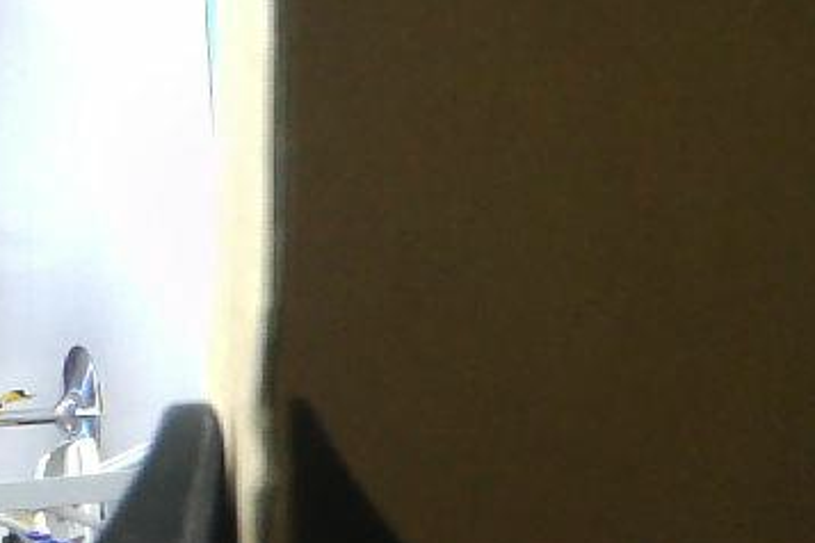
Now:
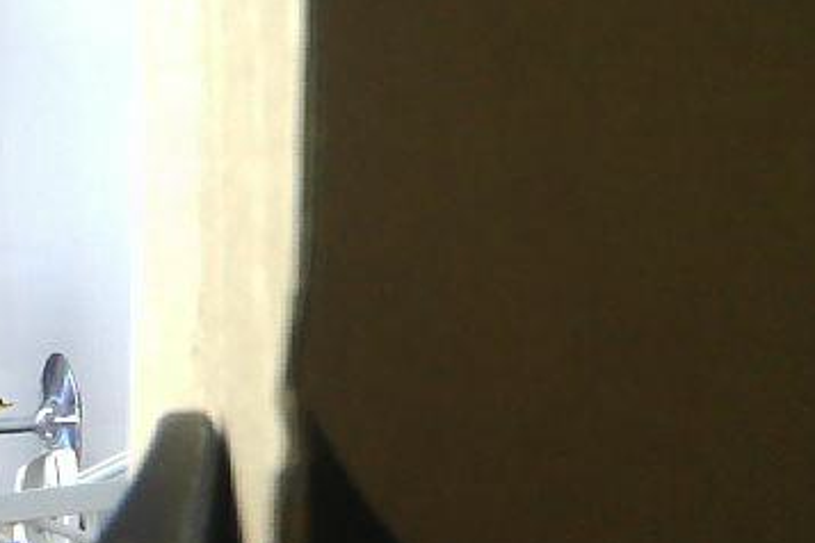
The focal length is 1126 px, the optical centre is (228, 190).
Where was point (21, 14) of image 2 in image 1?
[48, 9]
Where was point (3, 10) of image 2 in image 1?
[29, 5]
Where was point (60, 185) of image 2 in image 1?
[84, 179]
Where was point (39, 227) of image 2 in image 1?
[63, 220]
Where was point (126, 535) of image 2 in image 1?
on the gripper
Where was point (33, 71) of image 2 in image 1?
[58, 66]
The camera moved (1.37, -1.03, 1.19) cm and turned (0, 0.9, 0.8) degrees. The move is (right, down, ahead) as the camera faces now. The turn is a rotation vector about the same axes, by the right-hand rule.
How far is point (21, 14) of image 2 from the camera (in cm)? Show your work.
Same point in image 1: (48, 9)
Lens distortion: small
With the camera's turn undone = (48, 9) rotated by (0, -0.9, -0.8) degrees = (27, 11)
Shift in x = 27 - 21 = 6 px, too small to triangulate
Depth: about 294.6 cm
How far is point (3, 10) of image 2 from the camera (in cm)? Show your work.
Same point in image 1: (29, 5)
Lens distortion: small
With the camera's turn undone = (29, 5) rotated by (0, -0.9, -0.8) degrees = (8, 7)
Shift in x = 8 - 3 = 5 px, too small to triangulate
Depth: about 307.5 cm
